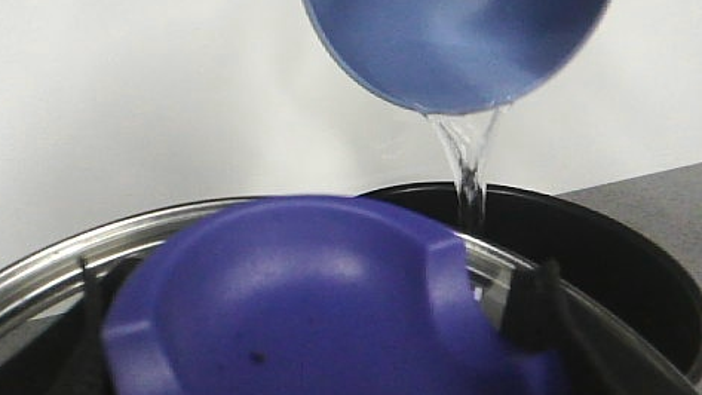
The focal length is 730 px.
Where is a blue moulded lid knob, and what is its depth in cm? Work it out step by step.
Position in the image: (302, 345)
Endpoints: (104, 344), (506, 344)
Span in pixels = 506 − 104 = 402 px
Real span ≈ 4.9 cm
Distance from the camera = focal length × real span / span in pixels = 730 × 4.9 / 402 = 8.9 cm
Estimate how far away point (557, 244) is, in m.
0.379
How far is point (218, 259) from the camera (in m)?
0.100
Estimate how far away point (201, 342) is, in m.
0.093
